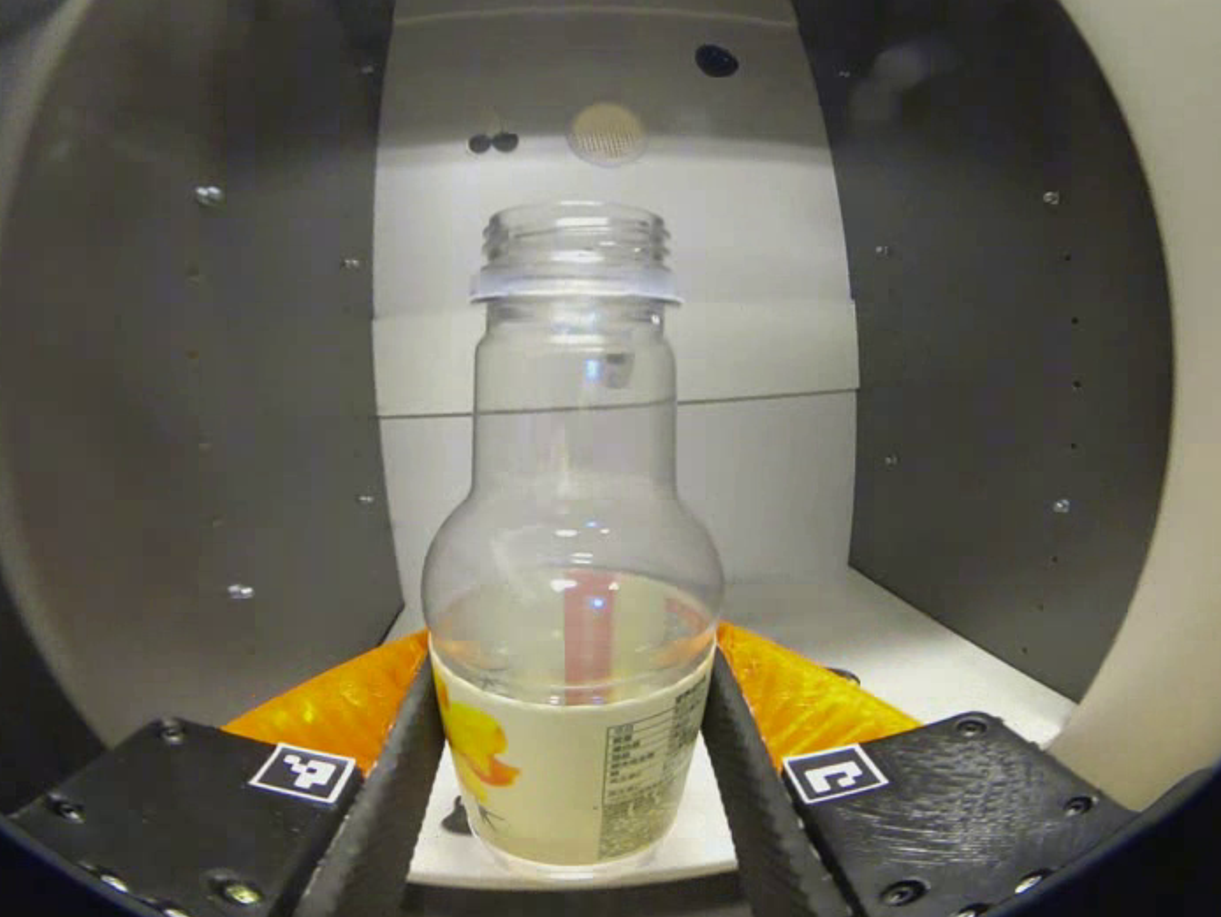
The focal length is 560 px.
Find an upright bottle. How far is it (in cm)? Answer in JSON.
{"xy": [572, 567], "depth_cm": 9.2}
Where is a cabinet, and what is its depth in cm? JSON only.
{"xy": [171, 321], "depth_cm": 14.7}
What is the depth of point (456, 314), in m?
0.34
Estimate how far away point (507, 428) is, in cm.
10.0
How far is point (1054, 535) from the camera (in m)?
0.17
